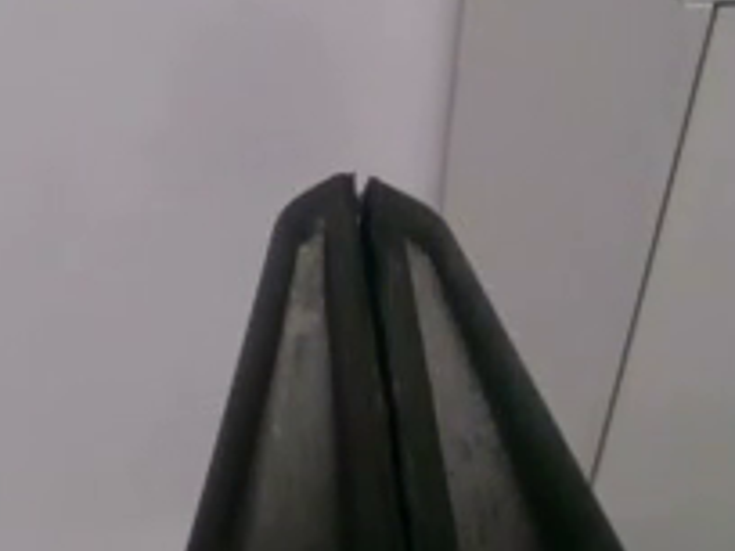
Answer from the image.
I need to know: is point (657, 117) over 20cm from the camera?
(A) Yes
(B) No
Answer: (A) Yes
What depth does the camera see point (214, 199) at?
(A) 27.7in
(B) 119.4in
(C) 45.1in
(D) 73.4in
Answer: (A) 27.7in
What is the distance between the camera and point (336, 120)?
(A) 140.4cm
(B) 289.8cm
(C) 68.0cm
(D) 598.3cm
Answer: (C) 68.0cm
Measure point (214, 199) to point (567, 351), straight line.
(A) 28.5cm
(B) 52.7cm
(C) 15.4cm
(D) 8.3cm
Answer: (A) 28.5cm
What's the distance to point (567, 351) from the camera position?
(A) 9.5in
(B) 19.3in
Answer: (B) 19.3in
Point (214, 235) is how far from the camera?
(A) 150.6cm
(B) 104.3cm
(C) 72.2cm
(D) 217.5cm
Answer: (C) 72.2cm
